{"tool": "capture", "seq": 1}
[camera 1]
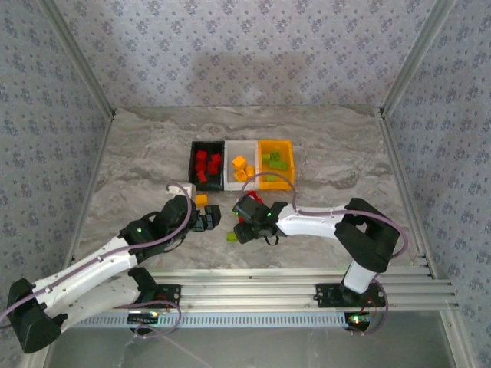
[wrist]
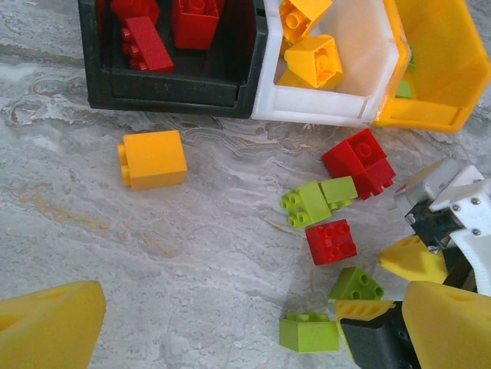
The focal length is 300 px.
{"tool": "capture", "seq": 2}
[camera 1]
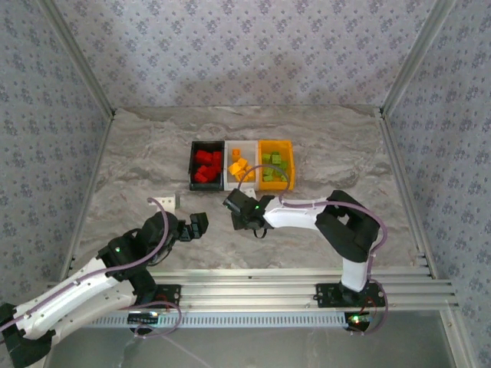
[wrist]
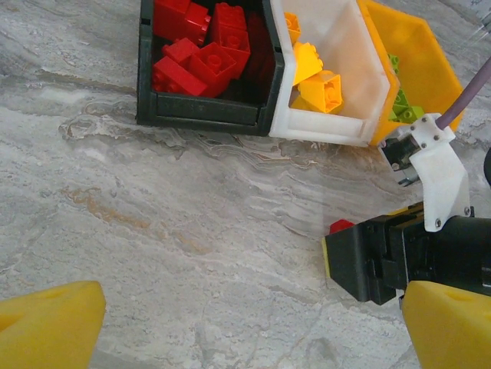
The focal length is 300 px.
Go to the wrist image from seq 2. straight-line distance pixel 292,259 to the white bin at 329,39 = 28.9 centimetres.
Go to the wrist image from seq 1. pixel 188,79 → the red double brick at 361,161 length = 16.0 centimetres.
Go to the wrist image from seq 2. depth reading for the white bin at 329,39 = 38.9 centimetres.
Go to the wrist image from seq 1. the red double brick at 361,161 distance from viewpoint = 26.6 centimetres.
